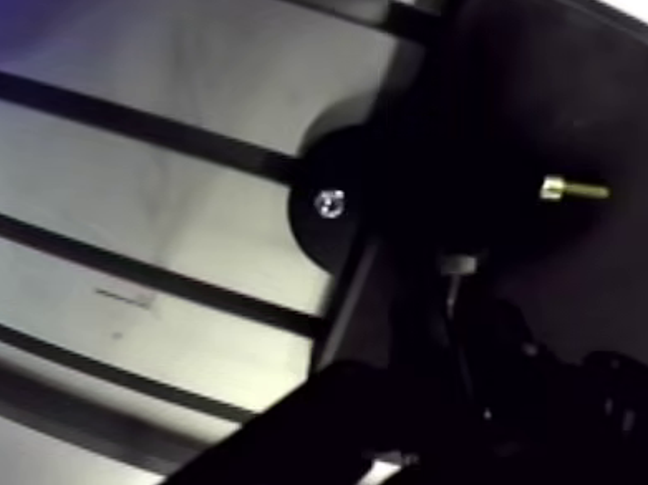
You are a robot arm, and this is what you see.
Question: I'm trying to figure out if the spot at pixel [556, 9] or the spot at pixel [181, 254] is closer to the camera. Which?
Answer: The spot at pixel [556, 9] is closer.

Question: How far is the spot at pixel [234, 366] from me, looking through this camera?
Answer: It's roughly 0.215 m from the lens.

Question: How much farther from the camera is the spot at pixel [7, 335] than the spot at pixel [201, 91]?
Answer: Just about 0.056 m.

